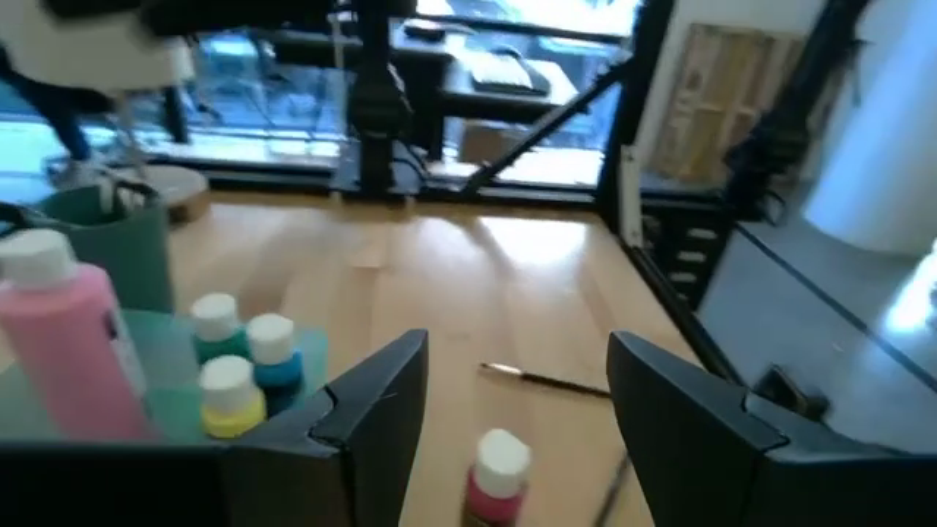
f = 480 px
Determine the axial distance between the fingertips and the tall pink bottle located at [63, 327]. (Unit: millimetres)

Approx. 126 mm.

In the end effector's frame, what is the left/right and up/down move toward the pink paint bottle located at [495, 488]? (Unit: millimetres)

Right 1 mm / down 130 mm.

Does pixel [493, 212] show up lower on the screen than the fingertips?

No.

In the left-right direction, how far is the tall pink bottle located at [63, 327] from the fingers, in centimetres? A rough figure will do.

Left 23 cm.

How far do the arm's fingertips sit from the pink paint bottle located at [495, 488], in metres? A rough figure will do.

Approx. 0.16 m.

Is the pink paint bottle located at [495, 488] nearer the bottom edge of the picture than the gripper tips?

Yes.

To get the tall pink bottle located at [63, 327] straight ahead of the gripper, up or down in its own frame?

Down.

